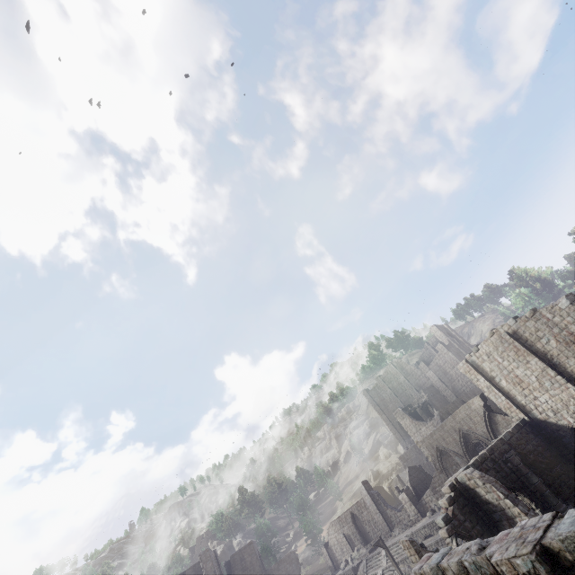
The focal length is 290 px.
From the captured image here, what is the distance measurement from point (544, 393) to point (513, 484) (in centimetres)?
747

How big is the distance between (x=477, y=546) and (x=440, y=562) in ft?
6.43

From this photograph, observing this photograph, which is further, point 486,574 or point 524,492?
point 524,492

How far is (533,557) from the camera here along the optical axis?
5.46 m

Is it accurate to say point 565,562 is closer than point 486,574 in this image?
Yes

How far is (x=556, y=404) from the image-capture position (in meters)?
22.2

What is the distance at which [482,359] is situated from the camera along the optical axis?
26.3 meters

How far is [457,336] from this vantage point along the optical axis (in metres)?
57.1

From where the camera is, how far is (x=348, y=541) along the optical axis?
41125 mm

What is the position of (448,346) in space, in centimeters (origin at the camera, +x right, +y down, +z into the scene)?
(2898, 1057, 5166)

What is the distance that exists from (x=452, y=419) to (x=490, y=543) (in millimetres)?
27032

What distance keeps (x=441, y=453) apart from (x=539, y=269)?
43301 millimetres

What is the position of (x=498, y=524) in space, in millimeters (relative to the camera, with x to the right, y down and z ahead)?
(13030, 14642, 17781)

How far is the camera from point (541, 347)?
72.5 ft

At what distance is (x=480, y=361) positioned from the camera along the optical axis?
87.0 feet

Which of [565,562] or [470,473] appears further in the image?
[470,473]

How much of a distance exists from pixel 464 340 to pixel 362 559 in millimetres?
39976

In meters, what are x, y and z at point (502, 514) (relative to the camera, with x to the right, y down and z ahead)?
(12.98, 13.69, 17.34)

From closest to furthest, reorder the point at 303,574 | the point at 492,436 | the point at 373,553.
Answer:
the point at 492,436 < the point at 373,553 < the point at 303,574

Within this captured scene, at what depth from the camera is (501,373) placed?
25.1 metres

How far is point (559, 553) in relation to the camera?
538cm

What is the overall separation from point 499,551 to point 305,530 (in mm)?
65702

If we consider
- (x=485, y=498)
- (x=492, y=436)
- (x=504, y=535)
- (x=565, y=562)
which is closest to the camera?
(x=565, y=562)
